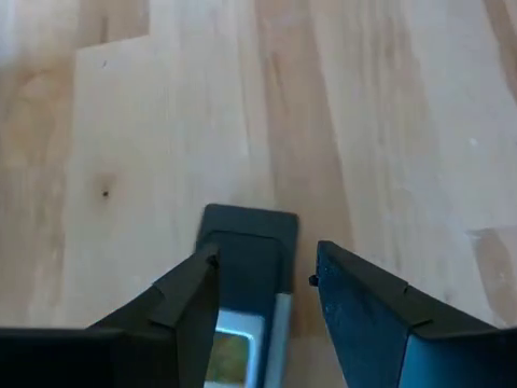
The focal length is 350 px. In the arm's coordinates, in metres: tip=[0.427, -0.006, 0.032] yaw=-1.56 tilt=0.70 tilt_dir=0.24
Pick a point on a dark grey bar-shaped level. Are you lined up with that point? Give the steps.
Dark grey bar-shaped level: at (245, 285)
Spot straight below the gripper: (280, 267)
Gap right in the image ≈ -0.013 m
Gap up in the image ≈ -0.007 m
Image right, in the arm's axes = (cos(yaw), sin(yaw)) = (cos(-1.56), sin(-1.56)) = (0.011, -1.000)
Image up, in the arm's axes = (-sin(yaw), cos(yaw)) = (1.000, 0.011)
Move = gap right × image right + gap up × image up = -0.013 × (0.011, -1.000) + (-0.007) × (1.000, 0.011) = (-0.007, 0.013) m
Goal = tip + move = (0.427, -0.006) + (-0.007, 0.013) = (0.420, 0.007) m
Length of the move = √((-0.007)² + 0.013²) = 0.015 m
Lined up (within 0.02 m)? 0.015 < 0.02, so yes
